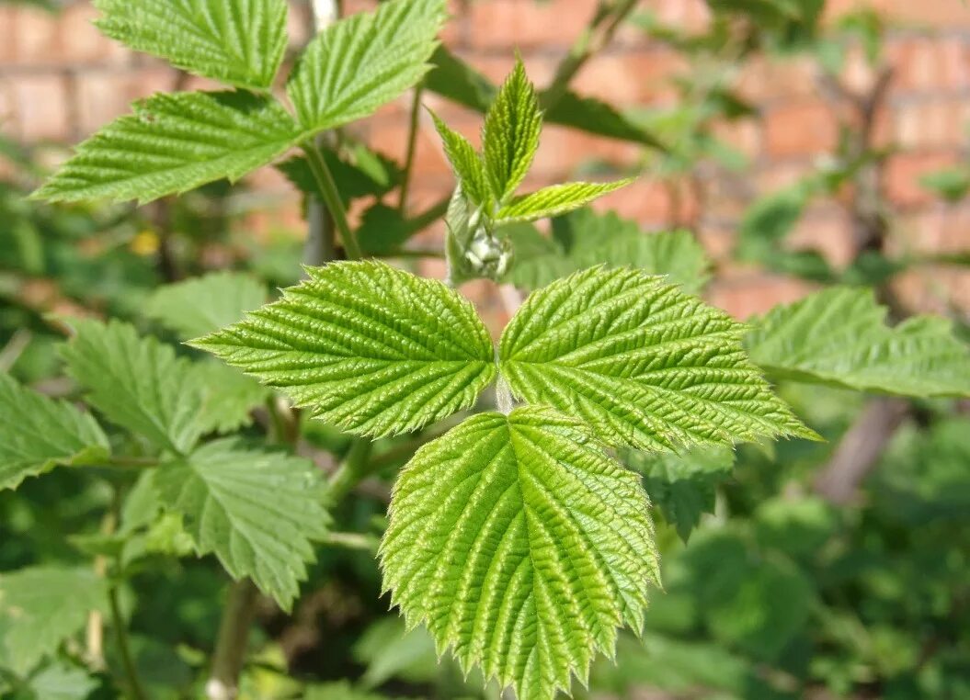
**Length of the green leaf @ (638, 364) (longest side)?
A) 0.042 meters
B) 0.070 meters**
B)

**Any idea how wide the green leaf @ (638, 364) is?
A) 0.037 meters
B) 0.059 meters**
A)

**Now determine: the green stem @ (410, 147) or the green leaf @ (638, 364), which is farther from the camera?
A) the green leaf
B) the green stem**
B)

